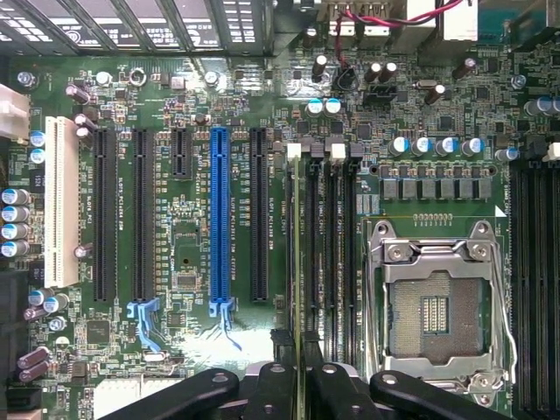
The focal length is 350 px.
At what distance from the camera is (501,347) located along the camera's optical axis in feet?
0.608

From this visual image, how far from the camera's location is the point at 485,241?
0.187 m

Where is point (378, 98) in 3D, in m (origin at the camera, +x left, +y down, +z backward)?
(-0.053, -0.062, -0.185)

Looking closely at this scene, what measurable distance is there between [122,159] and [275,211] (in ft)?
0.284

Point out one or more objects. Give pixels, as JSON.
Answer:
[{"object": "ram", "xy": [297, 254]}]

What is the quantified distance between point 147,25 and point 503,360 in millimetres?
251

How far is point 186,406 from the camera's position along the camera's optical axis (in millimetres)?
82

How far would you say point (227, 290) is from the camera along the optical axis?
180 millimetres

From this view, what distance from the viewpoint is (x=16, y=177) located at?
0.182 metres

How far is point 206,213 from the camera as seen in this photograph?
0.186 m

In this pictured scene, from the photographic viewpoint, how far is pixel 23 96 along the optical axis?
0.179 meters

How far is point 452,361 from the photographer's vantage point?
18.3 centimetres

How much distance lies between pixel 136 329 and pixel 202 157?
0.099 meters

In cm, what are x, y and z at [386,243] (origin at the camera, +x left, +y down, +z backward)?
(-5.7, 1.6, -18.5)

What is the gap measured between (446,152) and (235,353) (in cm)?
15.6
